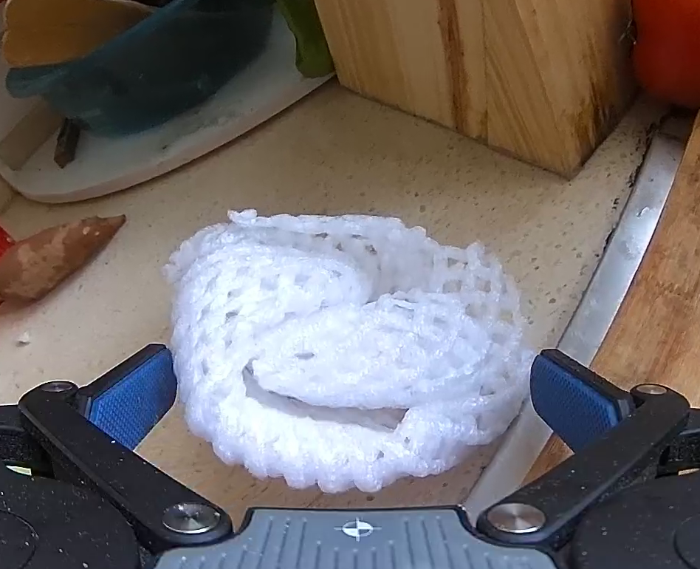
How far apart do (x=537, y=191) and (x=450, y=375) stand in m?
0.126

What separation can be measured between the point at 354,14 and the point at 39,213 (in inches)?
11.05

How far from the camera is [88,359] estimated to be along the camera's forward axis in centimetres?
25.6

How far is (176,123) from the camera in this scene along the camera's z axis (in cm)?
33.5

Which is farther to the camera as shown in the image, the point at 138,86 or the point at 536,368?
the point at 138,86

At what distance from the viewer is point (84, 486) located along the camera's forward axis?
69 millimetres

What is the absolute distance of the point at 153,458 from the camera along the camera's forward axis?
0.209m

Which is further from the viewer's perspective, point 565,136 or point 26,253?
point 26,253

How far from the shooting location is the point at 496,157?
0.237 m

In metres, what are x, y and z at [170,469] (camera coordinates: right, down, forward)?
(-0.071, 0.075, 0.203)

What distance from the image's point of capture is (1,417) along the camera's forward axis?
0.259ft

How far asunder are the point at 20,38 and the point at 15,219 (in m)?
0.191

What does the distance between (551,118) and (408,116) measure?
9.8 cm

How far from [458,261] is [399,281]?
0.016 meters

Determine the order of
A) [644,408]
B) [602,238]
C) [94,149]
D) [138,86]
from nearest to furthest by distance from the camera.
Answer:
1. [644,408]
2. [602,238]
3. [138,86]
4. [94,149]

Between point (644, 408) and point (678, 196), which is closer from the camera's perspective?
point (644, 408)

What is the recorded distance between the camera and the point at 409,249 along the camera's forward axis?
13.8 centimetres

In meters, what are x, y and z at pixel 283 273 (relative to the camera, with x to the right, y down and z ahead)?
(-0.016, -0.003, 0.133)

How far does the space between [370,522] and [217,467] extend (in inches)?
5.91

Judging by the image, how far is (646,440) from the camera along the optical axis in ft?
0.234

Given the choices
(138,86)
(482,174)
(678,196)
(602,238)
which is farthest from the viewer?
(138,86)

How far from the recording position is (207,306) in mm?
131

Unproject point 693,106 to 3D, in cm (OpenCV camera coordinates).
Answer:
(14.4, -7.0, 18.8)
